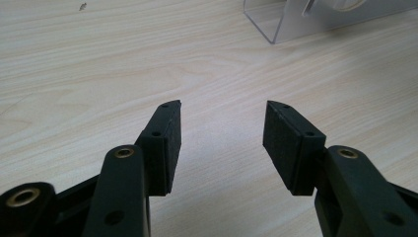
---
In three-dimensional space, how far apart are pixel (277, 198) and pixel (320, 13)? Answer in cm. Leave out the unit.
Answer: 18.1
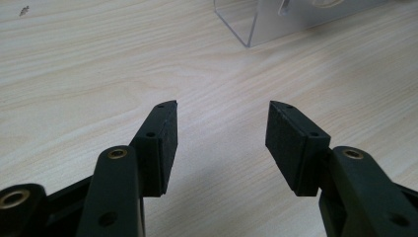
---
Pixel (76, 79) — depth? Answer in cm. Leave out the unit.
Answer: 16.5
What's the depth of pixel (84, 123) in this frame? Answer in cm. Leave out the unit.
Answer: 14.5
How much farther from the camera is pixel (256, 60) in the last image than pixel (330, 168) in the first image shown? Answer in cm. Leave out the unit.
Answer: 12.0
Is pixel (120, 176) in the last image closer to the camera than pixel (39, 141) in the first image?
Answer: Yes.
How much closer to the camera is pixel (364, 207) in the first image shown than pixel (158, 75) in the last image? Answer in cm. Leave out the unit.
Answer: 12.2
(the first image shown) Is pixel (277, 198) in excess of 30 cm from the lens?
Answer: No.
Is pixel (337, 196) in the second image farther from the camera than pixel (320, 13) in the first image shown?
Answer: No.
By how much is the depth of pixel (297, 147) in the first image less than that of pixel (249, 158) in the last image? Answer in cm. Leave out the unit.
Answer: 6.2
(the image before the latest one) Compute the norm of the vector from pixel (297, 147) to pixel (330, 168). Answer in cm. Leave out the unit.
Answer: 1.3
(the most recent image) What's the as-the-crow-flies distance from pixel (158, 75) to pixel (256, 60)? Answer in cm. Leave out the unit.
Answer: 8.6
